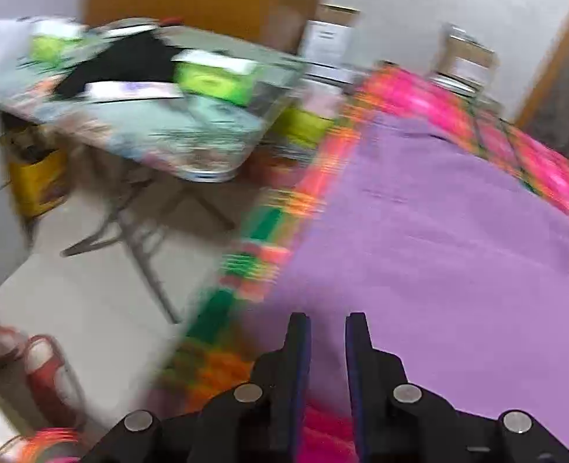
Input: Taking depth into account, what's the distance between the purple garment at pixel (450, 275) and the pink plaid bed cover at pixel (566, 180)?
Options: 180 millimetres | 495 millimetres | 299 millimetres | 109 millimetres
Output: 495 millimetres
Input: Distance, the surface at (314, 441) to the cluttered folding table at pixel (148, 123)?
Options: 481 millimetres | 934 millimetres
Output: 481 millimetres
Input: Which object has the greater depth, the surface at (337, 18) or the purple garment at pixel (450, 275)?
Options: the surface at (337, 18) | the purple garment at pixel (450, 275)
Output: the surface at (337, 18)
